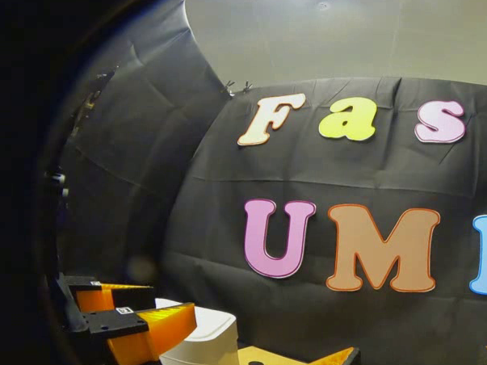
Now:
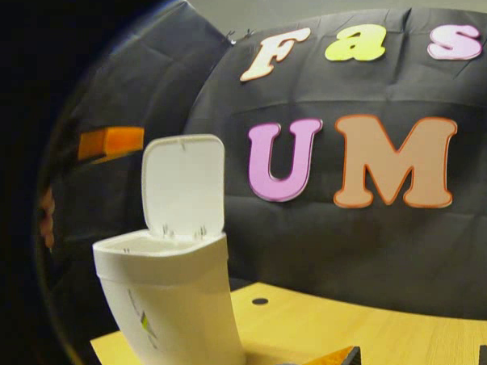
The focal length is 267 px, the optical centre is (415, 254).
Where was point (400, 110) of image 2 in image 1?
[388, 199]
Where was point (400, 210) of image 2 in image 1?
[387, 293]
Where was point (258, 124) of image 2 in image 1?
[254, 198]
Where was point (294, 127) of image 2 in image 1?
[289, 208]
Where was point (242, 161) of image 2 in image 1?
[238, 232]
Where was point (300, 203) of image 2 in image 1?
[294, 281]
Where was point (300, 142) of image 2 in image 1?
[295, 224]
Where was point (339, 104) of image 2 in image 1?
[331, 188]
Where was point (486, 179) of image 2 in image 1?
[466, 265]
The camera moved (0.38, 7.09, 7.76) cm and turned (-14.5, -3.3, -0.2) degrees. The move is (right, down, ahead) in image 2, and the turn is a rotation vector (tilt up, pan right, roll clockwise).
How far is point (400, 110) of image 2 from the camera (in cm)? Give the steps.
In image 1: (388, 199)
Lens distortion: too large to triangulate
Depth ~ 67.4 cm
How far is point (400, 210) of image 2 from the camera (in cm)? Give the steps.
In image 1: (387, 293)
Lens distortion: too large to triangulate
Depth ~ 73.2 cm
